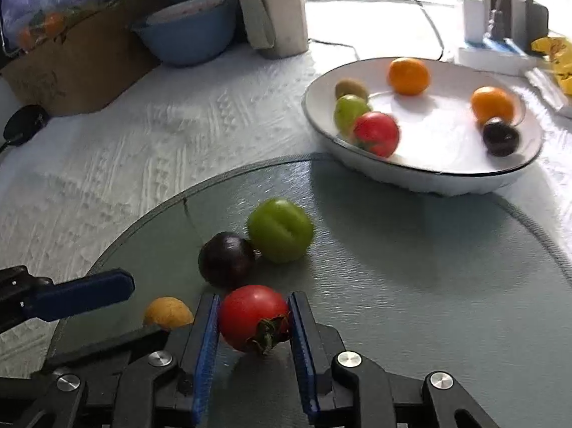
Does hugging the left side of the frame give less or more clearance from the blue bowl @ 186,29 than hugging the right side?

Less.

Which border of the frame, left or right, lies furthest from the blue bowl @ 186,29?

Right.

